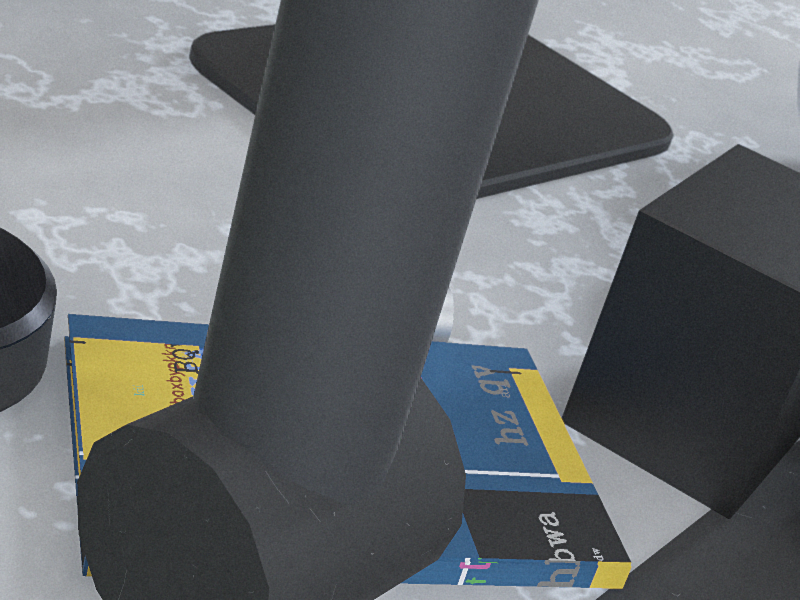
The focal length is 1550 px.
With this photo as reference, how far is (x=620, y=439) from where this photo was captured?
1.853 ft

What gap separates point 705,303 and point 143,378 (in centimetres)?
19.2

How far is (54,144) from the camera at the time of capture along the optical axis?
66.3cm

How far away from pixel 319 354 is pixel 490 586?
8.25 inches

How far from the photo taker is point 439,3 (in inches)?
10.40

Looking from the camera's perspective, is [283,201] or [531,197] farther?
[531,197]

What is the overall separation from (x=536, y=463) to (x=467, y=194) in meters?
0.253

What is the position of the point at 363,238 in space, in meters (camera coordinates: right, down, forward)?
(-0.007, -0.011, 0.289)

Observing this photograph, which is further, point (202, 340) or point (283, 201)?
point (202, 340)

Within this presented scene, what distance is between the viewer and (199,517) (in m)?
0.317

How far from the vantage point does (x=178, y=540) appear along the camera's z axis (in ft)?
1.063

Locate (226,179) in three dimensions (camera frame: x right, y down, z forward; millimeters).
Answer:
(-76, -52, 674)

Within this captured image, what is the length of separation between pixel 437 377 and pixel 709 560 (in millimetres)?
116

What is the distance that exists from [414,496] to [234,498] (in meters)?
0.050

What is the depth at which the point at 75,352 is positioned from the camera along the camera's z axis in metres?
0.523

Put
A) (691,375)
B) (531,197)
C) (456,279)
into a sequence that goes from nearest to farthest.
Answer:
(691,375) → (456,279) → (531,197)

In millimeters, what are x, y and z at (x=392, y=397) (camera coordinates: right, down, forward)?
(-2, 20, 316)

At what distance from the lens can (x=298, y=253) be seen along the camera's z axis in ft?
0.962

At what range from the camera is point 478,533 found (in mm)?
494

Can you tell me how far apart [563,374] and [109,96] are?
0.841 ft

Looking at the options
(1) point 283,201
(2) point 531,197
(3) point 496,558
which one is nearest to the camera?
(1) point 283,201

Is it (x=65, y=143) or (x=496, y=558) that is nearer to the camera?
(x=496, y=558)

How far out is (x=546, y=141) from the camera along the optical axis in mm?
765
